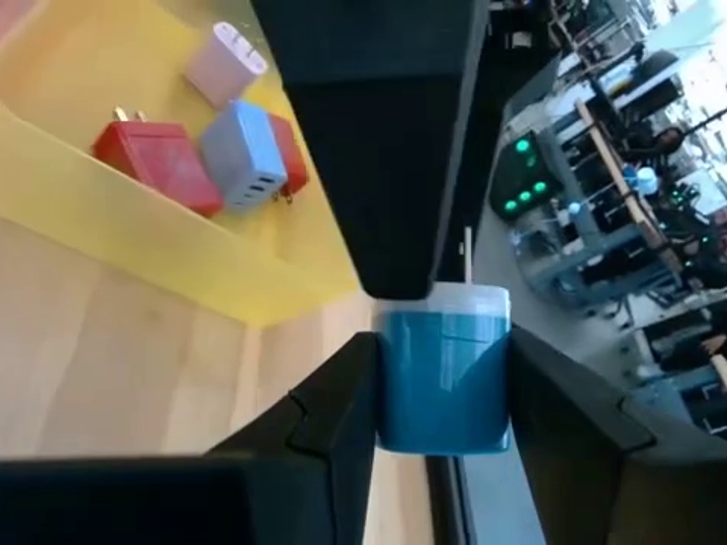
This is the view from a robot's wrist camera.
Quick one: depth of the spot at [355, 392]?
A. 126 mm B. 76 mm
B. 76 mm
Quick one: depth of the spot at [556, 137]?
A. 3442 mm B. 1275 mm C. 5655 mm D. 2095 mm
A. 3442 mm
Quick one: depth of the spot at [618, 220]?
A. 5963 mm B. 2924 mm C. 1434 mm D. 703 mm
B. 2924 mm
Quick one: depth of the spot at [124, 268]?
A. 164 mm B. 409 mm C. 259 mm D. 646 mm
C. 259 mm
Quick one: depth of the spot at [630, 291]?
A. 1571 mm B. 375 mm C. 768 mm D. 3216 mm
D. 3216 mm
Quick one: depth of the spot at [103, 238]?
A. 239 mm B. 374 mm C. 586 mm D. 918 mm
A. 239 mm
